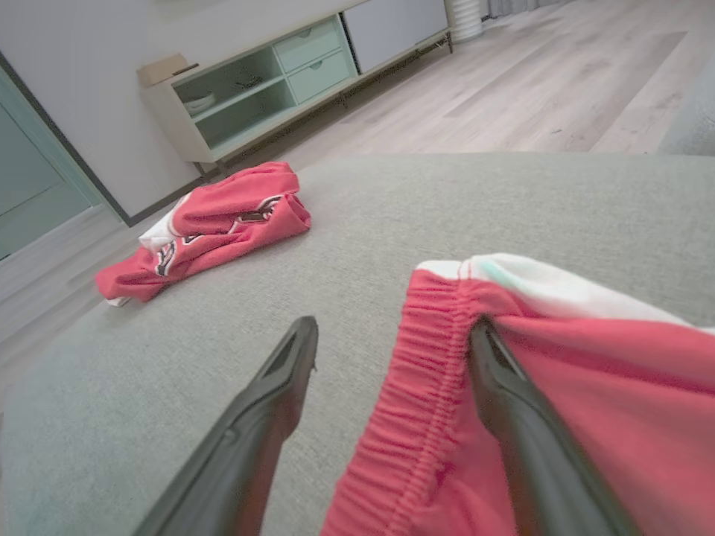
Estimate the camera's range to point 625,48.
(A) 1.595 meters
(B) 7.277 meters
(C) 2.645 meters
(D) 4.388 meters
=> A
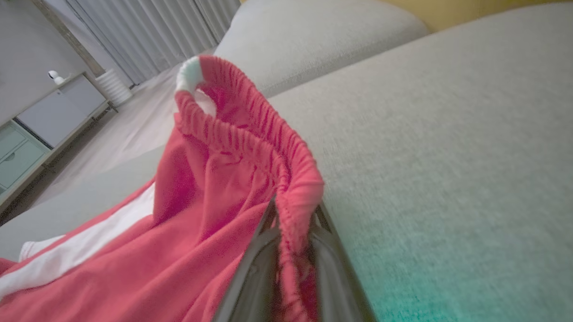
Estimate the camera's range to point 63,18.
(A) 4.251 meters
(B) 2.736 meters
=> B
